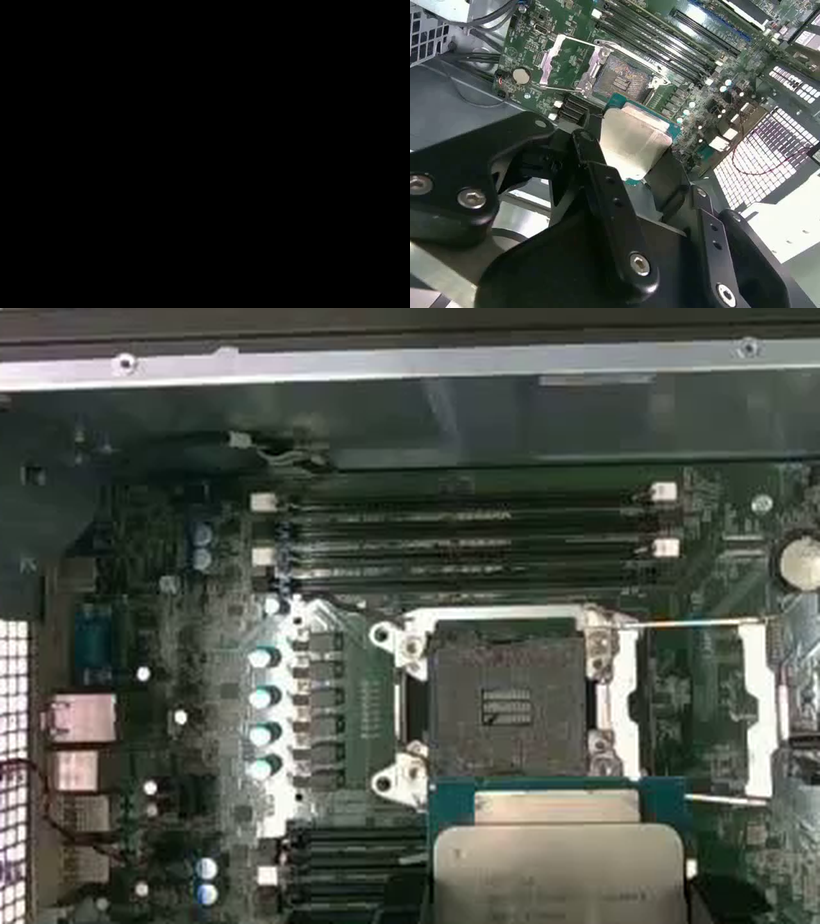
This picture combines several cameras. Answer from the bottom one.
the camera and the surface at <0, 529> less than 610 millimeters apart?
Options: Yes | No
Yes

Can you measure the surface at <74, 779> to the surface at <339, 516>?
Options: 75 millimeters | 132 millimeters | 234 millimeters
132 millimeters

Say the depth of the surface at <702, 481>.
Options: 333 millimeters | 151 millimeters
333 millimeters

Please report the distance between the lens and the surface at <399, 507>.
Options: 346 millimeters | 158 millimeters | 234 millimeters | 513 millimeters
346 millimeters

